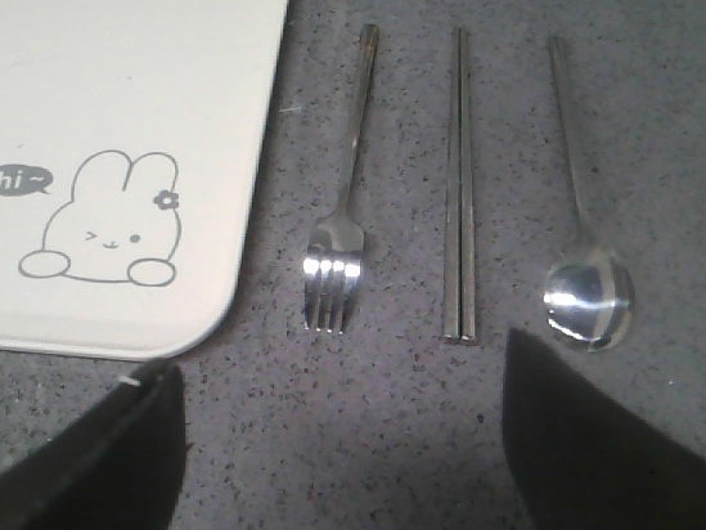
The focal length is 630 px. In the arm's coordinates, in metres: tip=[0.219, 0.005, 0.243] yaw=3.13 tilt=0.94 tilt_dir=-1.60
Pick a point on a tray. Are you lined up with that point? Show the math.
Tray: at (100, 61)
Where the gripper would land if it went straight down: (348, 522)
Gap right in the image ≈ -0.127 m
Gap up in the image ≈ 0.225 m
Image right, in the arm's axes = (cos(yaw), sin(yaw)) = (cos(3.13), sin(3.13)) = (-1.000, 0.012)
Image up, in the arm's axes = (-sin(yaw), cos(yaw)) = (-0.012, -1.000)
Move = gap right * image right + gap up * image up = -0.127 * (-1.000, 0.012) + 0.225 * (-0.012, -1.000) = (0.124, -0.227) m
Goal = tip + move = (0.219, 0.005) + (0.124, -0.227) = (0.343, -0.222) m
Distance to move = sqrt(0.124^2 + (-0.227)^2) = 0.259 m
Lined up (within 0.02 m)? 0.259 >= 0.02, so no
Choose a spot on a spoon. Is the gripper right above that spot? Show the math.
Spoon: at (589, 291)
Where the gripper would land if it went straight down: (348, 522)
Gap right in the image ≈ 0.106 m
Gap up in the image ≈ 0.088 m
Image right, in the arm's axes = (cos(yaw), sin(yaw)) = (cos(3.13), sin(3.13)) = (-1.000, 0.012)
Image up, in the arm's axes = (-sin(yaw), cos(yaw)) = (-0.012, -1.000)
Move = gap right * image right + gap up * image up = 0.106 * (-1.000, 0.012) + 0.088 * (-0.012, -1.000) = (-0.107, -0.087) m
Goal = tip + move = (0.219, 0.005) + (-0.107, -0.087) = (0.112, -0.082) m
Distance to move = sqrt((-0.107)^2 + (-0.087)^2) = 0.138 m
Lined up (within 0.02 m)? 0.138 >= 0.02, so no
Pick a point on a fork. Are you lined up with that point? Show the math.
Fork: at (332, 265)
Where the gripper would land if it went straight down: (348, 522)
Gap right in the image ≈ -0.005 m
Gap up in the image ≈ 0.101 m
Image right, in the arm's axes = (cos(yaw), sin(yaw)) = (cos(3.13), sin(3.13)) = (-1.000, 0.012)
Image up, in the arm's axes = (-sin(yaw), cos(yaw)) = (-0.012, -1.000)
Move = gap right * image right + gap up * image up = -0.005 * (-1.000, 0.012) + 0.101 * (-0.012, -1.000) = (0.004, -0.101) m
Goal = tip + move = (0.219, 0.005) + (0.004, -0.101) = (0.223, -0.096) m
Distance to move = sqrt(0.004^2 + (-0.101)^2) = 0.101 m
Lined up (within 0.02 m)? 0.101 >= 0.02, so no
